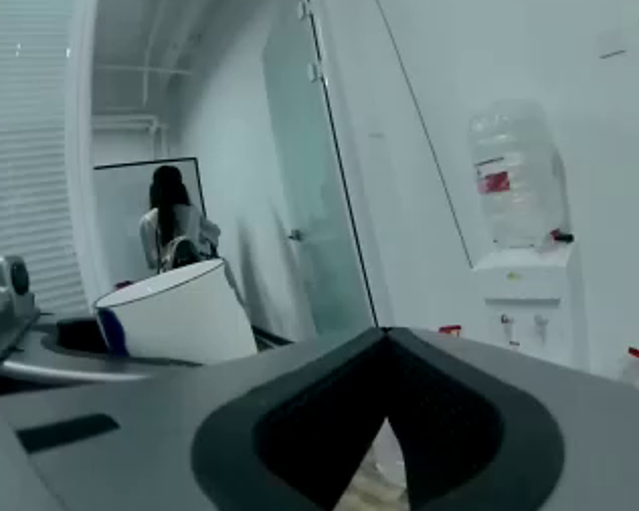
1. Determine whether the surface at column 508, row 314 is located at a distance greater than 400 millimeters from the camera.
Yep
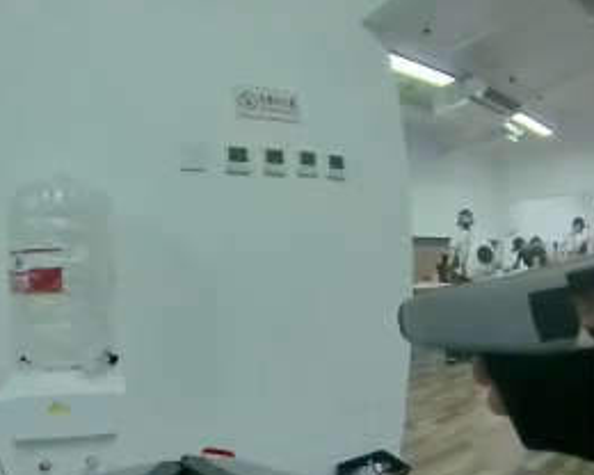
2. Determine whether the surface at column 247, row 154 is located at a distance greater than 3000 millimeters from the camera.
Nope
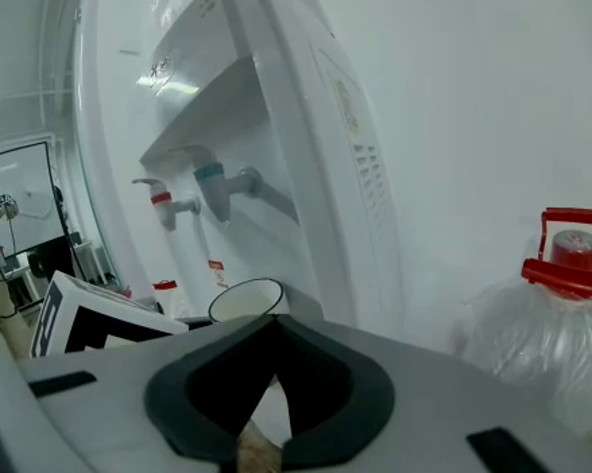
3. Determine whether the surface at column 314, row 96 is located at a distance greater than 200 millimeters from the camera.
Nope
